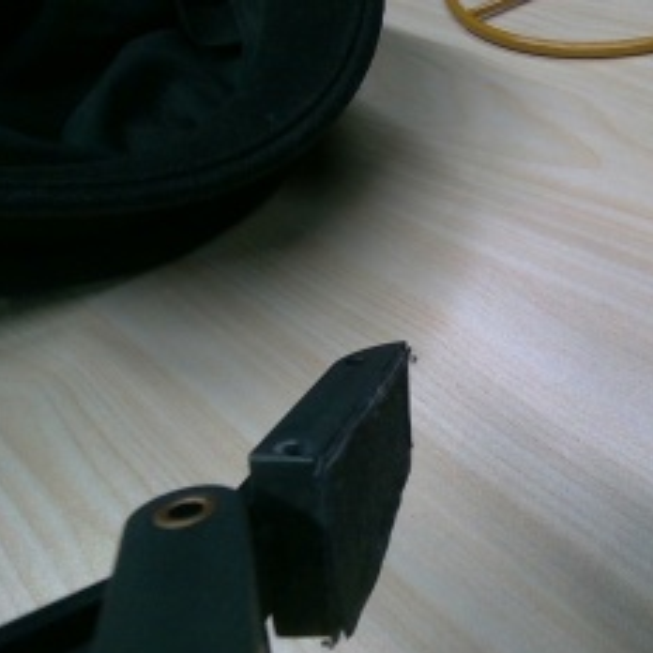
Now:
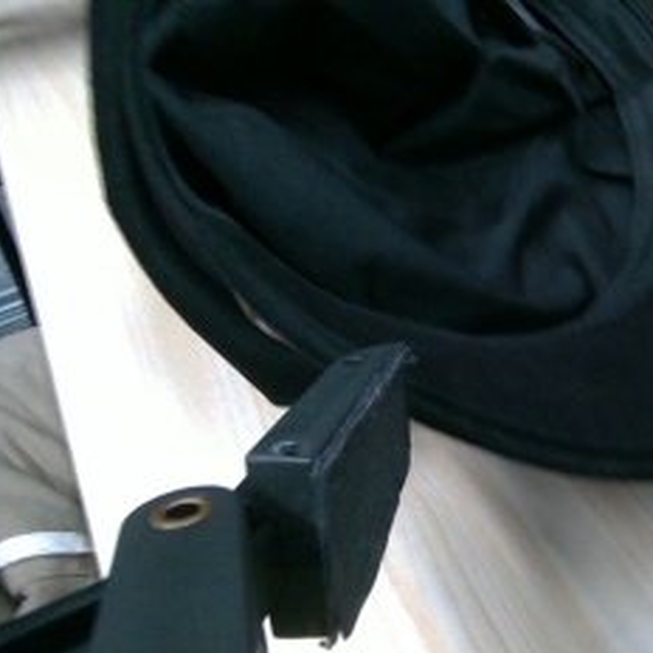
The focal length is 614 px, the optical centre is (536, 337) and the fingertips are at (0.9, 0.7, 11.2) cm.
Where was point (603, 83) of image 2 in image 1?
out of view
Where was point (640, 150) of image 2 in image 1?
[242, 11]
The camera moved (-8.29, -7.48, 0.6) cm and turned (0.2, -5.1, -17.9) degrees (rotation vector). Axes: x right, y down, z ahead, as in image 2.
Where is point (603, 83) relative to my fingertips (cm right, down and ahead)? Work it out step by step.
Match in image 1: out of view, so can't triangulate
Depth ≈ 24.2 cm
Right of the camera = (x − centre x) × depth ÷ focal length = (603 − 536) × 24.2 ÷ 614 = 2.6 cm
Down from the camera = (y − centre y) × depth ÷ focal length = (83 − 337) × 24.2 ÷ 614 = -10.0 cm
From the fingertips = (right, down, depth) − fingertips = (2.6, -10.0, 24.2) − (0.9, 0.7, 11.2) = (1.7, -10.7, 13.0) cm
Would the fingertips close on that exact spot? no
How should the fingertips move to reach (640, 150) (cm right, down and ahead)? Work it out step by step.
Match in image 1: (242, 11)
Lens distortion: small
With the camera's turn undone = (242, 11) rotated by (-0.2, 5.1, 17.9) degrees = (415, -41)
Parallax in x = 415 − 640 = -225 px
Pixels from centre = 415 − 536 = -121 px
Depth = (focal length × move right − pixels from centre × move ahead) ÷ parallax = (614 × (-8.29) − (-121) × 0.6) ÷ (-225) = (-5090.06 − (-72.6)) ÷ (-225) = -5017.46 ÷ (-225) = 22.3 cm
Right of the camera = (x − centre x) × depth ÷ focal length = (640 − 536) × 22.3 ÷ 614 = 3.8 cm
Down from the camera = (y − centre y) × depth ÷ focal length = (150 − 337) × 22.3 ÷ 614 = -6.8 cm
From the fingertips = (right, down, depth) − fingertips = (3.8, -6.8, 22.3) − (0.9, 0.7, 11.2) = (2.9, -7.5, 11.1) cm
Would the fingertips close on that exact spot? no
